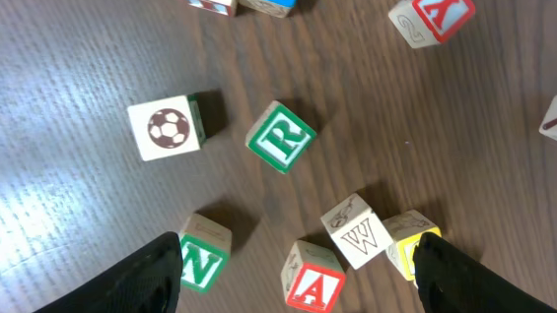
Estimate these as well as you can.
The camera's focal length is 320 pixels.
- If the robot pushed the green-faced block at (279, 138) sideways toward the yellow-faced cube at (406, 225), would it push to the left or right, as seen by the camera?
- Right
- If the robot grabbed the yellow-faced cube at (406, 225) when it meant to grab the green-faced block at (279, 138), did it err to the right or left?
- Right
